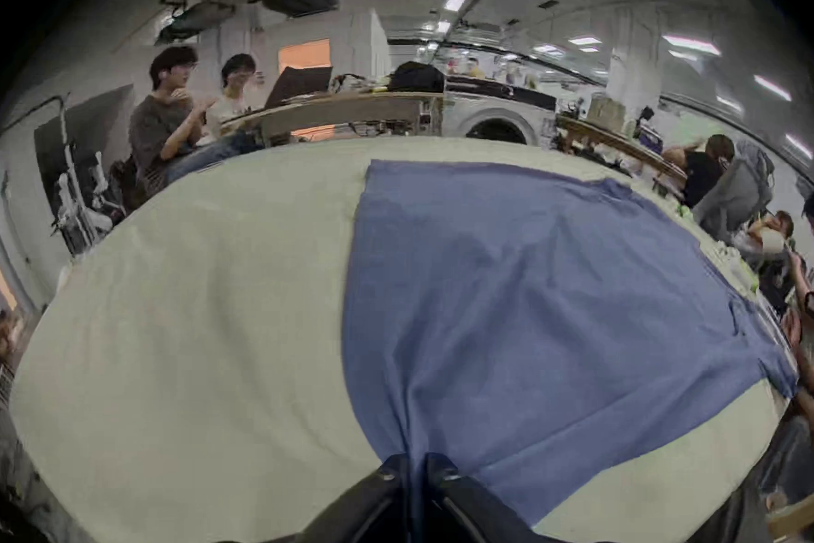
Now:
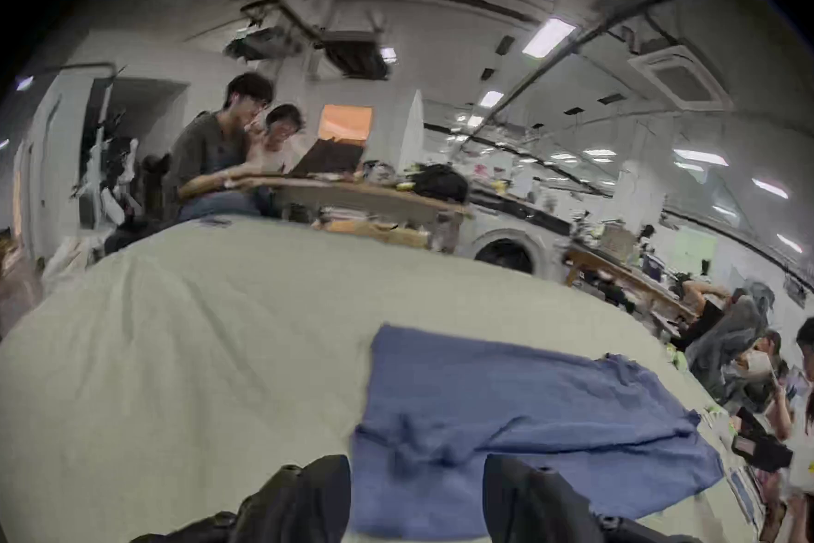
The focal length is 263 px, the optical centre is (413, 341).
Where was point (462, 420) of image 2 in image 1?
[450, 197]
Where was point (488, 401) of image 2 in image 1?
[475, 189]
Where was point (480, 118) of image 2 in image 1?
[448, 23]
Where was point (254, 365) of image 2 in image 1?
[263, 204]
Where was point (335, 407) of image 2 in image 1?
[335, 203]
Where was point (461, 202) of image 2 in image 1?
[439, 91]
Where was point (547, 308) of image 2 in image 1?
[538, 159]
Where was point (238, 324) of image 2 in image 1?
[245, 194]
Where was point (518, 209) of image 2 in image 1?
[498, 88]
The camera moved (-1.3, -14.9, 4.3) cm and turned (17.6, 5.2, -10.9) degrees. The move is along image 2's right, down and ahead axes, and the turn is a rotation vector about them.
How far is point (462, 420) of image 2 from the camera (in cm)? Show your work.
In image 1: (450, 197)
Lens distortion: too large to triangulate
Depth by eye ≈ 26.3 cm
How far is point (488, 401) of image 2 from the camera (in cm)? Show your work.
In image 1: (475, 189)
Lens distortion: too large to triangulate
Depth by eye ≈ 29.7 cm
